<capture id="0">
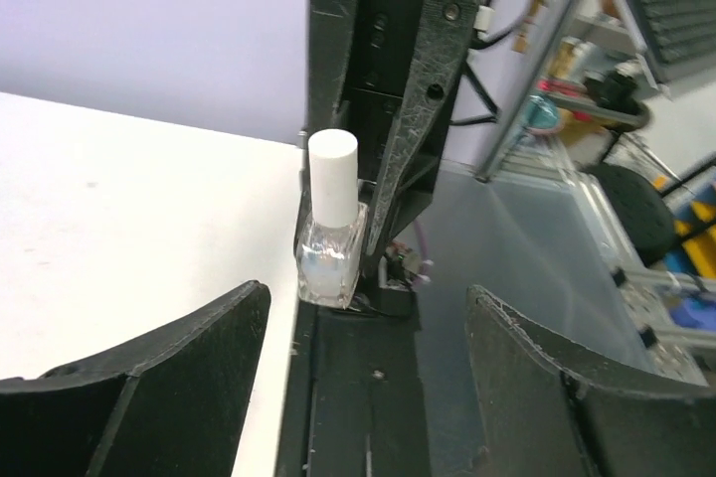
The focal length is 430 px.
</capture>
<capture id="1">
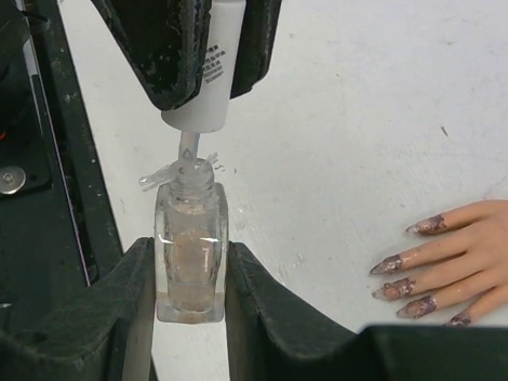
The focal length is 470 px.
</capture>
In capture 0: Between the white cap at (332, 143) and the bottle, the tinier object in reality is the white cap.
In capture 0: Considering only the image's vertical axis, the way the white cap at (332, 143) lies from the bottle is up.
